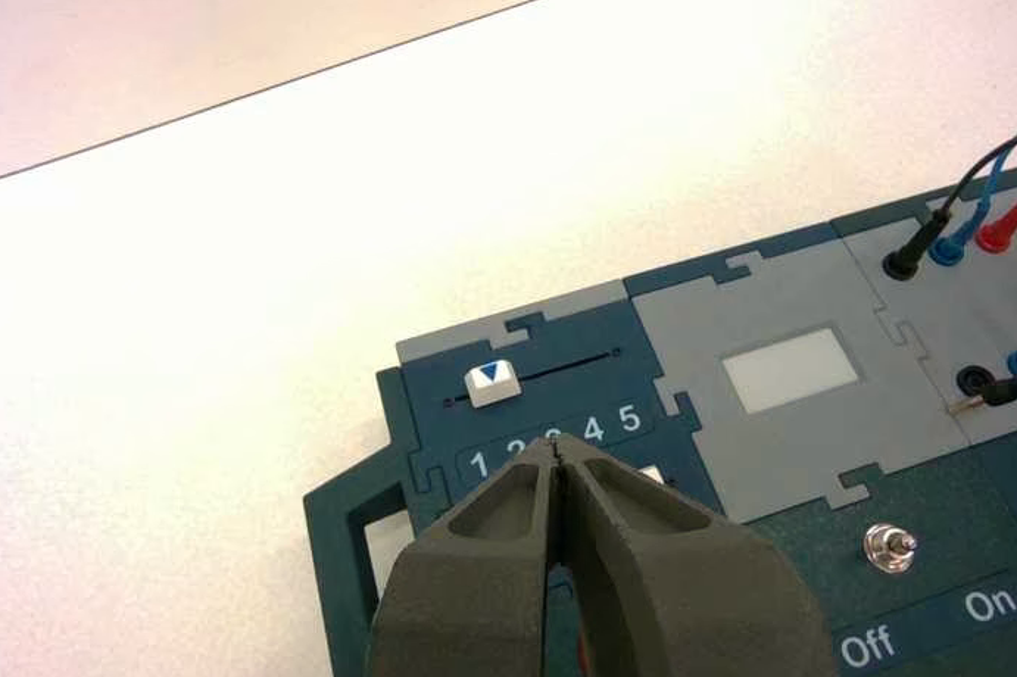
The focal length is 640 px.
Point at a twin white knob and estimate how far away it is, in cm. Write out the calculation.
Position in the image: (493, 380)
Opposite edges: (466, 391), (515, 375)
Apparent size = √((515 − 466)² + (391 − 375)²) = 52 px
True size ≈ 1.9 cm
Depth = focal length × true size ÷ apparent size = 640 × 1.9 ÷ 52 = 23.4 cm
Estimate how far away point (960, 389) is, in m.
0.246
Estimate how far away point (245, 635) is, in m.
0.295
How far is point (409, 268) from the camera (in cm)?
37.6
